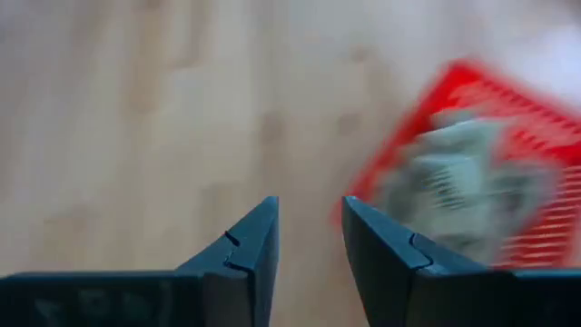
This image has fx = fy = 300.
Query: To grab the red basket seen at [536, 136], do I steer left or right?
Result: right
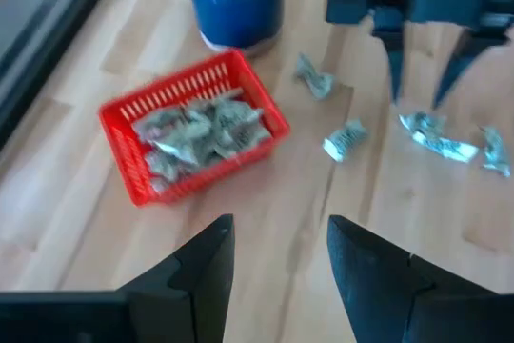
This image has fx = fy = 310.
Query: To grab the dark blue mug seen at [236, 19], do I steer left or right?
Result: left
